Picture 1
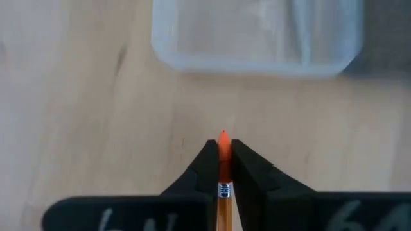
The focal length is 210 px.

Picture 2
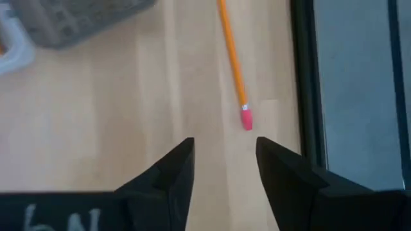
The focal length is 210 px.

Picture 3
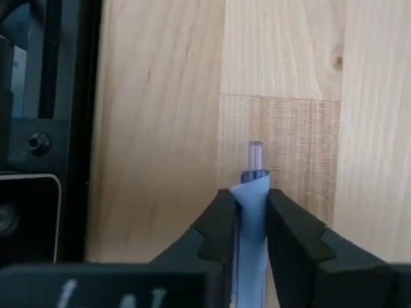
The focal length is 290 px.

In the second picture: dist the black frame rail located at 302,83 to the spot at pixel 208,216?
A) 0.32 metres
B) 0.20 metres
B

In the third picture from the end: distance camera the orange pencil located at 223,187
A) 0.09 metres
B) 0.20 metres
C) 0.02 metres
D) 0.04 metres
A

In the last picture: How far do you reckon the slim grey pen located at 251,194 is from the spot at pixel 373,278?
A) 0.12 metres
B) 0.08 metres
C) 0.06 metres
C

